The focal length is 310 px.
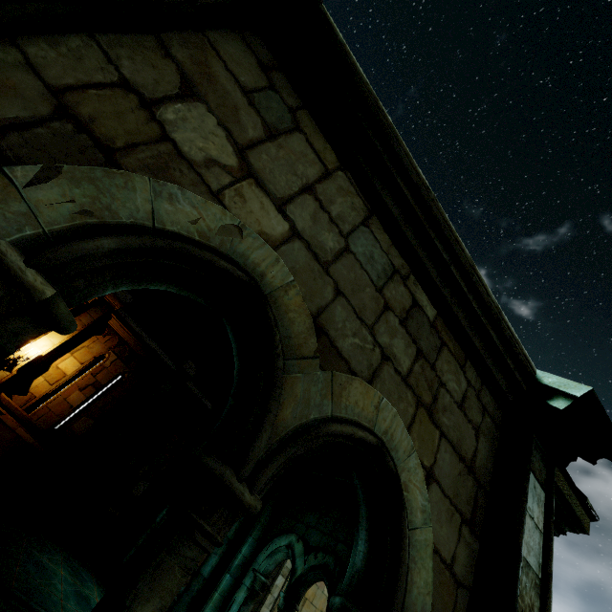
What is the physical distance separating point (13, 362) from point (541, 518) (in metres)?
12.6

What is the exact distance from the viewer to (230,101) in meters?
1.59

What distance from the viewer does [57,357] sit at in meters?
10.2

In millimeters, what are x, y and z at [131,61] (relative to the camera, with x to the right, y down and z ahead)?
(-745, -1042, 1306)

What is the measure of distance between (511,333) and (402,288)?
111 centimetres

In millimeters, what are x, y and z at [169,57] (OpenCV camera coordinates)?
(-639, -1164, 1436)

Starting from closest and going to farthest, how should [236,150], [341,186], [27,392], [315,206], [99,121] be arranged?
1. [99,121]
2. [236,150]
3. [315,206]
4. [341,186]
5. [27,392]

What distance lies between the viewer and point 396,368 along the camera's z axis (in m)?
1.89

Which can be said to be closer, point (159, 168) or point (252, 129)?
point (159, 168)

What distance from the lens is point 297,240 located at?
1.64 meters

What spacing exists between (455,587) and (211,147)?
267 cm

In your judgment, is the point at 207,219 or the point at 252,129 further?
the point at 252,129

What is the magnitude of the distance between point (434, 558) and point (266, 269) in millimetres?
1800

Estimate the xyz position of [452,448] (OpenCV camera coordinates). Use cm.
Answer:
(97, 94, 202)

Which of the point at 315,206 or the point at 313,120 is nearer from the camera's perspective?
the point at 315,206

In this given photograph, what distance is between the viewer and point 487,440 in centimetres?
232

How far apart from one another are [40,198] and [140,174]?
34 centimetres

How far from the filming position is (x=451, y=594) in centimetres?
168

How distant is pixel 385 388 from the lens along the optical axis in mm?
1765

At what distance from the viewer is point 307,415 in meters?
1.39

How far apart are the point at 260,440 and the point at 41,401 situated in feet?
51.0

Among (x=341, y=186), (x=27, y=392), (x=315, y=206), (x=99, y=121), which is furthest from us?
(x=27, y=392)

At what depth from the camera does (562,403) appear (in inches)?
91.4
